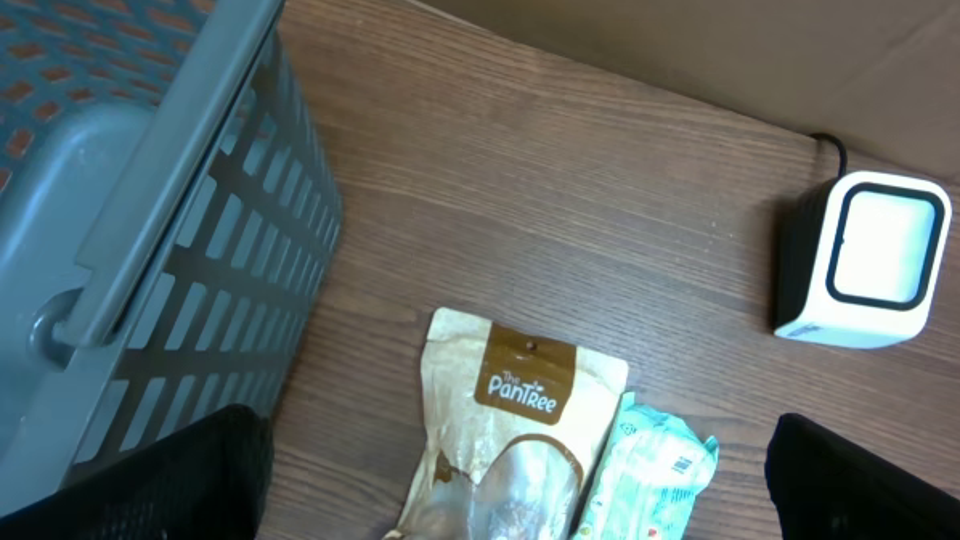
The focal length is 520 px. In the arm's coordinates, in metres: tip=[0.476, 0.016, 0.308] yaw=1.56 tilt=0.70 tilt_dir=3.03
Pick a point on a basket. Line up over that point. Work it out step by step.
Basket: pixel (172, 203)
Where the gripper would land: (478, 395)
Gap right in the image ≈ -0.086 m
Gap up in the image ≈ 0.054 m
Image right, in the arm's axes = (cos(yaw), sin(yaw)) = (cos(1.56), sin(1.56)) = (0.011, 1.000)
Image up, in the arm's axes = (-sin(yaw), cos(yaw)) = (-1.000, 0.011)
Move = gap right × image right + gap up × image up = -0.086 × (0.011, 1.000) + 0.054 × (-1.000, 0.011) = (-0.055, -0.085) m
Goal = tip + move = (0.476, 0.016) + (-0.055, -0.085) = (0.421, -0.069) m
Distance to move = √((-0.055)² + (-0.085)²) = 0.101 m
Lined up to begin with (within 0.02 m)? 0.101 ≥ 0.02, so no
